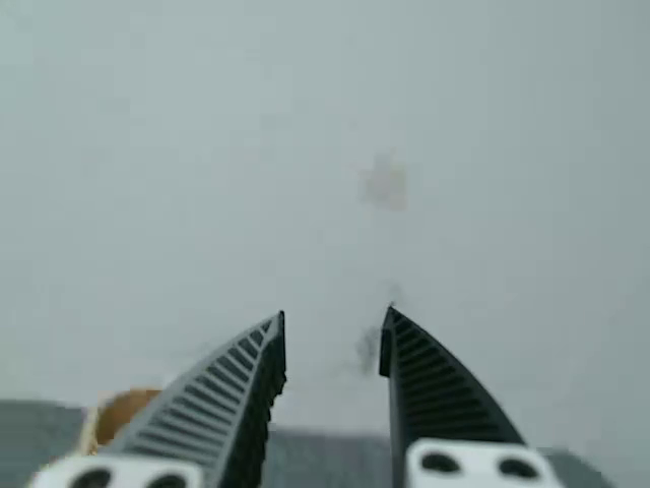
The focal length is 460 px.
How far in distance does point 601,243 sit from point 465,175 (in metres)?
0.16

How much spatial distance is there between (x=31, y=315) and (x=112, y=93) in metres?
0.24

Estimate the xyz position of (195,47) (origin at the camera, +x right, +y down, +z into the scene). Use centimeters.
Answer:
(-10.4, -16.6, 40.4)

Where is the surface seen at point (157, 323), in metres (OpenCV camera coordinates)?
(-0.163, 0.090, 0.481)

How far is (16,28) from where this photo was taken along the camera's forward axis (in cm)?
38.0

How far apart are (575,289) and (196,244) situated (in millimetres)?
391

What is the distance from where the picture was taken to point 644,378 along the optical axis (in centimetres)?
52.4

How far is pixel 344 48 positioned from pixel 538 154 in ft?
0.67

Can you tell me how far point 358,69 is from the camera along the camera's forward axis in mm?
410

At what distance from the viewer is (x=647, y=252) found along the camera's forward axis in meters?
0.47

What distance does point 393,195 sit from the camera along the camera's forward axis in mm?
445

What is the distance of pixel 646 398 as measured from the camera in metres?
0.54

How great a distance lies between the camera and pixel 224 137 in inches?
16.72

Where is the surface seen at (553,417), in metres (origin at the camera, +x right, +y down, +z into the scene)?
(0.279, 0.210, 0.542)

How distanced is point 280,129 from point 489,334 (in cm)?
30.8

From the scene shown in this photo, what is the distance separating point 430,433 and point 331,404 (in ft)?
1.55

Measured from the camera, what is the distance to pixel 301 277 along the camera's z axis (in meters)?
0.47

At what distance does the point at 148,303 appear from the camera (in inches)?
18.64
